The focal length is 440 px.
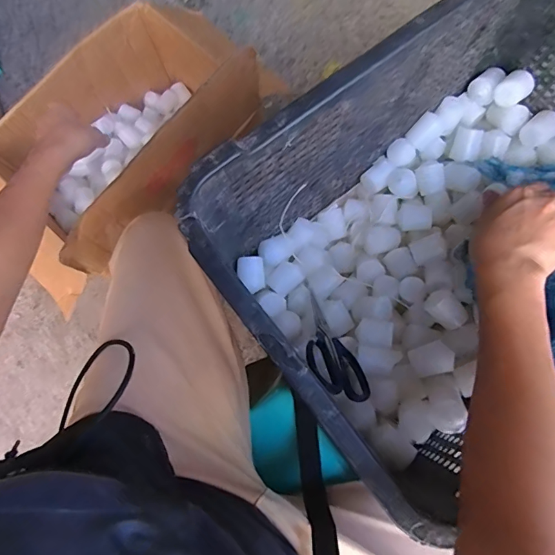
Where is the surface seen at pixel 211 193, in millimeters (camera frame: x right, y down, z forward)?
(-62, -79, 414)

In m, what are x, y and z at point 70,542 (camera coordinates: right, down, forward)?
(-0.109, 0.139, 0.230)

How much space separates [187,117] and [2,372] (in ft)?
2.427

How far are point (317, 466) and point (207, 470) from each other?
0.454ft

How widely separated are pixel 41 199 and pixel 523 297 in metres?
0.467

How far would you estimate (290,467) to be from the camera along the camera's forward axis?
500 millimetres

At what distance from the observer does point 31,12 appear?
1239mm

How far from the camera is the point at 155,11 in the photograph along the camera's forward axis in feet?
2.832

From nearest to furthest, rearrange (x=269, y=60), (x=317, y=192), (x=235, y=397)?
(x=235, y=397) → (x=317, y=192) → (x=269, y=60)

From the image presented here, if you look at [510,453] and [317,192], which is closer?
[510,453]

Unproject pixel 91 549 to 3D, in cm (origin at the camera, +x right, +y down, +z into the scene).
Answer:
(-9.9, 14.4, 23.3)

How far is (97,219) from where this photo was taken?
0.596 m

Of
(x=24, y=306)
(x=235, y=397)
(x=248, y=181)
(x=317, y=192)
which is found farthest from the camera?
(x=24, y=306)

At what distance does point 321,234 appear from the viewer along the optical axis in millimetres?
654

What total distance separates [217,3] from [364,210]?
87.8cm

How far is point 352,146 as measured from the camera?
1.810 ft

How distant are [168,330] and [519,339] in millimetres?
344

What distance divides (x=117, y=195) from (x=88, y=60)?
0.427 metres

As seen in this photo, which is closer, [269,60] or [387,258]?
[387,258]

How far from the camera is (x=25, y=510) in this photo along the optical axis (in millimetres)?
229

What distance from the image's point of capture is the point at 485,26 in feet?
1.694

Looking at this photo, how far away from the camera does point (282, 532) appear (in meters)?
0.393

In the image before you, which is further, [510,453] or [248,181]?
[248,181]
